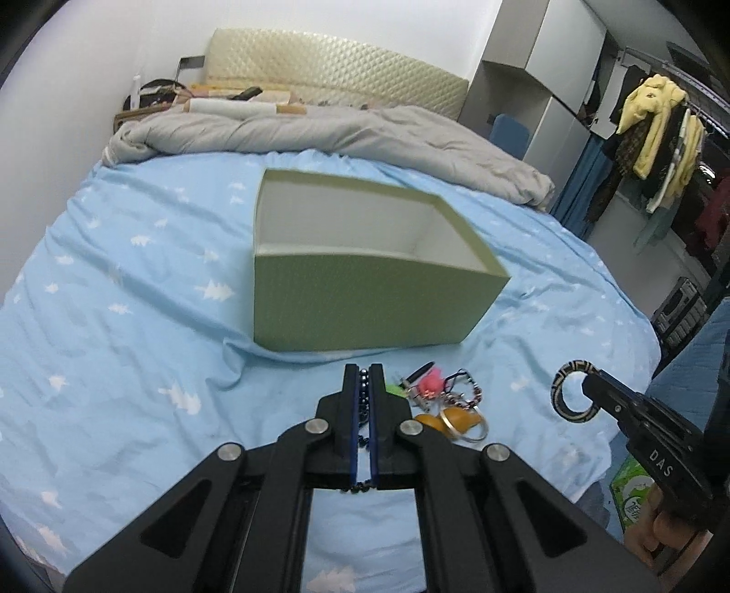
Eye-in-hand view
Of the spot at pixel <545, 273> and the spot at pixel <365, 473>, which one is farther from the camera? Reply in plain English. I think the spot at pixel <545, 273>.
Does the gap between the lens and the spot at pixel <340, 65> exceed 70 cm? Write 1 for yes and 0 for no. 1
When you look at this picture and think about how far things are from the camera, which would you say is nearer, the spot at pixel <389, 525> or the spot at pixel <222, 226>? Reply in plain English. Pretty sure it's the spot at pixel <389, 525>.
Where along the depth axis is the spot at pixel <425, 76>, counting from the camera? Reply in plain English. 139.5 cm, roughly.
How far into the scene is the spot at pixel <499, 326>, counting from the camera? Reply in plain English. Roughly 35.7 cm.
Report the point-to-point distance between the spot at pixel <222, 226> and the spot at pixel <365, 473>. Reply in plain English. I get 35.8 cm.
